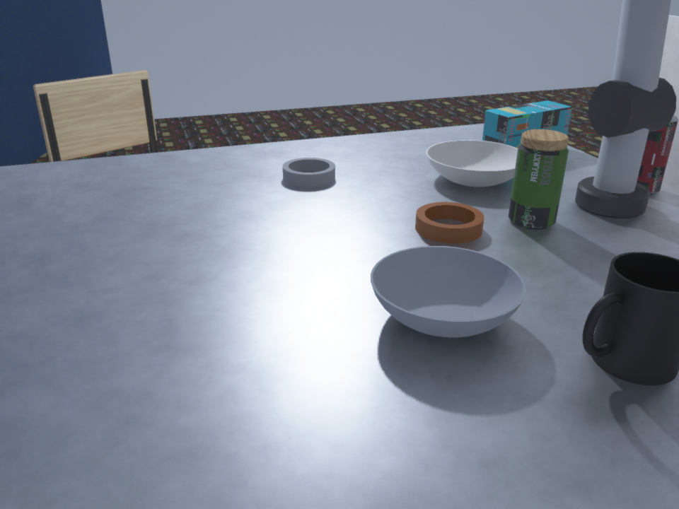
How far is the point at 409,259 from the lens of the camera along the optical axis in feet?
2.482

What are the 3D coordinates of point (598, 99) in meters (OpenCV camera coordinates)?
(0.399, -0.239, 0.936)

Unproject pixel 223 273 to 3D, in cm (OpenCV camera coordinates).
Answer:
(-15.2, 2.5, 79.7)

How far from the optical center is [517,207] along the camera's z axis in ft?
3.026

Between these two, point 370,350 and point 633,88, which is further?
point 633,88

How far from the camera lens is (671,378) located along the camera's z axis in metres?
0.602

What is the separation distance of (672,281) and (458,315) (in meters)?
0.223

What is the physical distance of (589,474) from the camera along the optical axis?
1.632ft

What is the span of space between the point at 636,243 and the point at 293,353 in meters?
0.553

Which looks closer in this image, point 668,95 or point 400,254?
point 400,254

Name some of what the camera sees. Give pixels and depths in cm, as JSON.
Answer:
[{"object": "jar", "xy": [538, 179], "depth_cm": 88.5}, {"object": "bowl", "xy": [447, 290], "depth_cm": 74.9}]

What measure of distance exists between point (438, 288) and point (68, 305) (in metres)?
0.445

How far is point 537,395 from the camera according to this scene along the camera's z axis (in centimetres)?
58.4

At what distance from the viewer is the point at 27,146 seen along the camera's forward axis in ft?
12.974

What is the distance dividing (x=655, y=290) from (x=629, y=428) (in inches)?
4.98

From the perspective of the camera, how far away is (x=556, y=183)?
890 millimetres

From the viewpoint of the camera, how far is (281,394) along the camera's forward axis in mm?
583

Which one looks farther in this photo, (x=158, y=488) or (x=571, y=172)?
(x=571, y=172)
